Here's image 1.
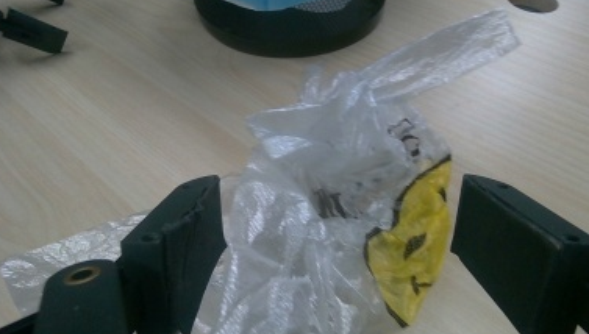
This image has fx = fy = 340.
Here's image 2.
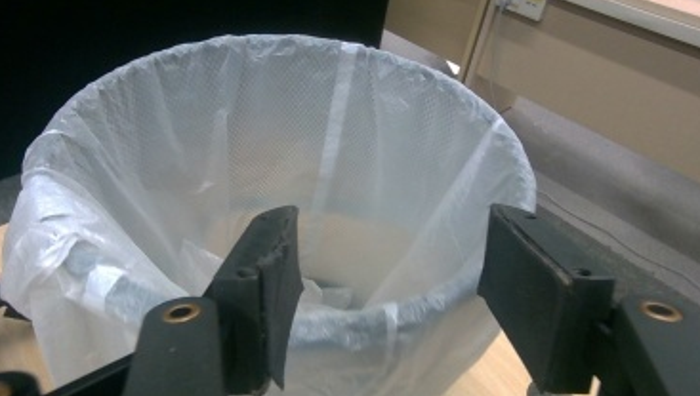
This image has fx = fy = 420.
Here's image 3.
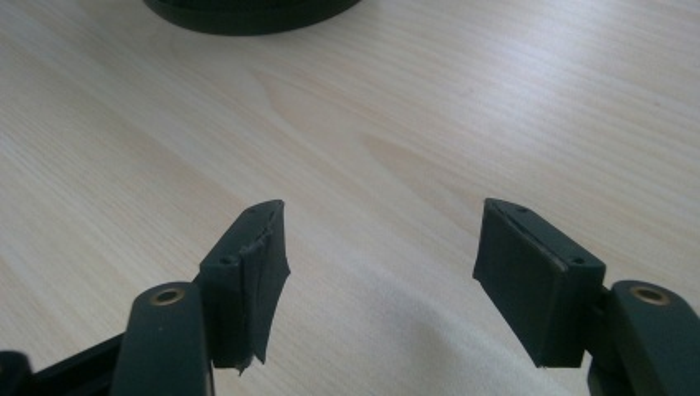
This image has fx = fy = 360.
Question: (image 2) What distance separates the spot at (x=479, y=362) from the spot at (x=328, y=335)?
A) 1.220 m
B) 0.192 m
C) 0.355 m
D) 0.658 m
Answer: C

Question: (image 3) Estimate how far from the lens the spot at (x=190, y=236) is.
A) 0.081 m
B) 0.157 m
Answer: B

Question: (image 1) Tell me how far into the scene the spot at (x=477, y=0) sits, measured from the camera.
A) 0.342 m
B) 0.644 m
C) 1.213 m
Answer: A

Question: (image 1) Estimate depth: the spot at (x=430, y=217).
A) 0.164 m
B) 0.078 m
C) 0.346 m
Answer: A

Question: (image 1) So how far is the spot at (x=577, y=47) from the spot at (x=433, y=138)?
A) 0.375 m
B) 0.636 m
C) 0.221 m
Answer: C

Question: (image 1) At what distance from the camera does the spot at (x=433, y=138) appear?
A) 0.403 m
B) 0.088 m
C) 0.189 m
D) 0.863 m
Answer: C

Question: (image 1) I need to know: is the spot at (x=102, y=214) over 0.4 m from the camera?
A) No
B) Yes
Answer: A

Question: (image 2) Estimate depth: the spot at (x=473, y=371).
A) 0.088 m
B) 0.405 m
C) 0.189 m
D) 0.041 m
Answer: B

